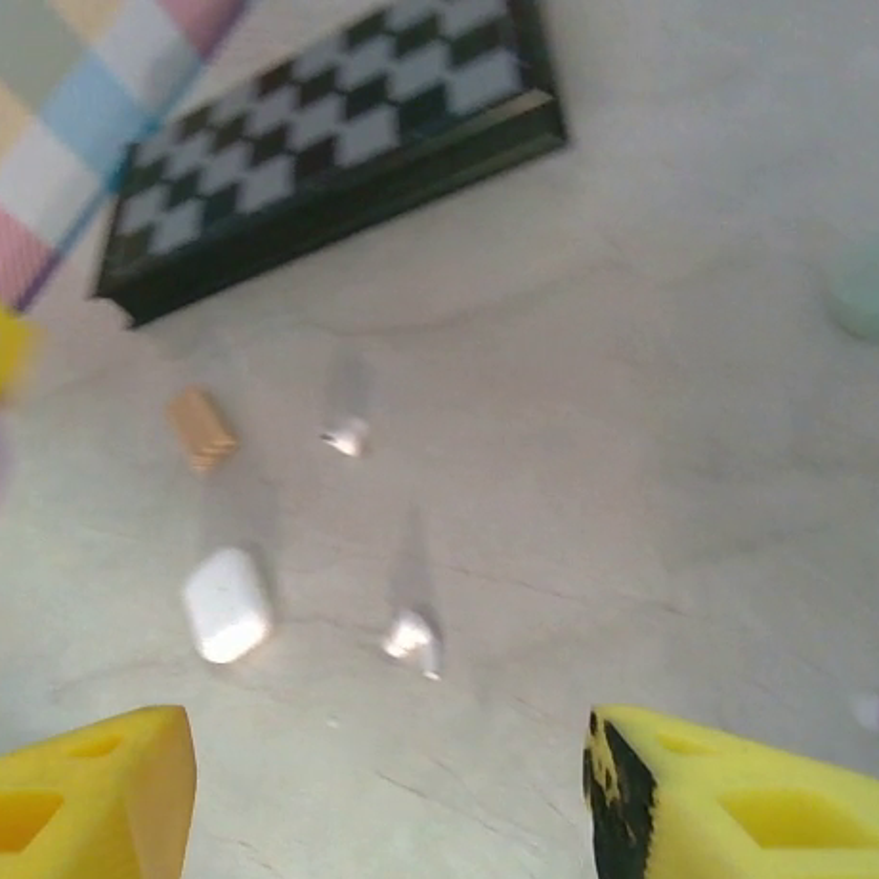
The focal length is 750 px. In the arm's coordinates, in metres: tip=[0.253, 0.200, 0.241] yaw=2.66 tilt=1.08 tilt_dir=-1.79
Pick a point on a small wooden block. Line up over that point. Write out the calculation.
Small wooden block: pixel (207, 438)
Where the gripper would land: (670, 863)
Error right in the image ≈ -0.226 m
Error up in the image ≈ 0.243 m
Image right, in the arm's axes = (cos(yaw), sin(yaw)) = (cos(2.66), sin(2.66)) = (-0.886, 0.463)
Image up, in the arm's axes = (-sin(yaw), cos(yaw)) = (-0.463, -0.886)
Move = error right × image right + error up × image up = -0.226 × (-0.886, 0.463) + 0.243 × (-0.463, -0.886) = (0.088, -0.320) m
Target = tip + move = (0.253, 0.200) + (0.088, -0.320) = (0.341, -0.120) m
Distance to move = √(0.088² + (-0.320)²) = 0.332 m
Lined up to begin with (within 0.02 m)? 0.332 ≥ 0.02, so no
